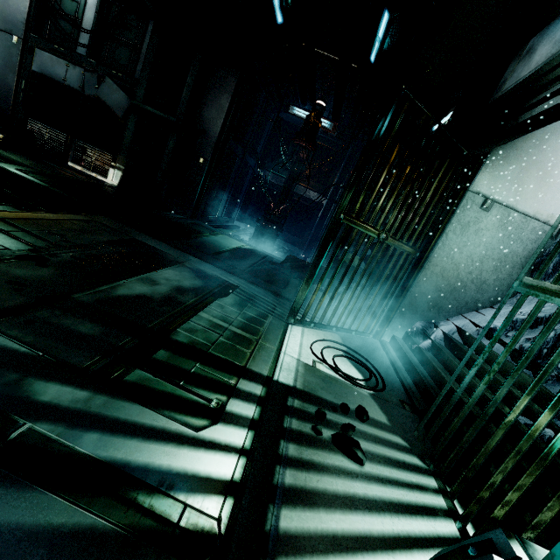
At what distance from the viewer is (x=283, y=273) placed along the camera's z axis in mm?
6348

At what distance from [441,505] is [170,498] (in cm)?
173

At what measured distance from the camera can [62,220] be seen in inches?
147

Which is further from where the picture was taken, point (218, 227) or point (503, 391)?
point (218, 227)

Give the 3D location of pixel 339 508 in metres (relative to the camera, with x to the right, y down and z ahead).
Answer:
(0.32, 1.23, 1.50)

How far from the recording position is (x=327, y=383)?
2.66 meters

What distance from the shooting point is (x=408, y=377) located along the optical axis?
3512 millimetres

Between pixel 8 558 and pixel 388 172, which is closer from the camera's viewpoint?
pixel 8 558

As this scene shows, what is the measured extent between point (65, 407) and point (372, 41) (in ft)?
24.3

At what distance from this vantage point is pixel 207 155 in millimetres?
7766

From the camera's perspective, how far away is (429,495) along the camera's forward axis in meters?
1.86

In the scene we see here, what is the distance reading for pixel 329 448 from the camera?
1.88 meters

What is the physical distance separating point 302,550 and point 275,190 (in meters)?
11.0

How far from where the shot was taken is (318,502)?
58.4 inches

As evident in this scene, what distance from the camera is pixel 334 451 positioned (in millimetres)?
1874

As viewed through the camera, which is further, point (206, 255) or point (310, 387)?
point (206, 255)

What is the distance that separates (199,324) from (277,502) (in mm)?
1659

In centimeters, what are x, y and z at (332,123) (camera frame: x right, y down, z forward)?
(185, -546, 980)

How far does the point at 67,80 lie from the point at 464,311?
11.2m

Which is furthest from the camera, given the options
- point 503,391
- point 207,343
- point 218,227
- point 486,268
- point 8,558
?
point 218,227

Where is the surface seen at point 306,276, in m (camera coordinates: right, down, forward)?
(0.33, -0.04, 3.50)

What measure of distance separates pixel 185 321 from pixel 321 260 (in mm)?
1738

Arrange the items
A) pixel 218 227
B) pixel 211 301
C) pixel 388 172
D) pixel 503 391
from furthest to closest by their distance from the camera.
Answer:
pixel 218 227 > pixel 388 172 > pixel 211 301 > pixel 503 391
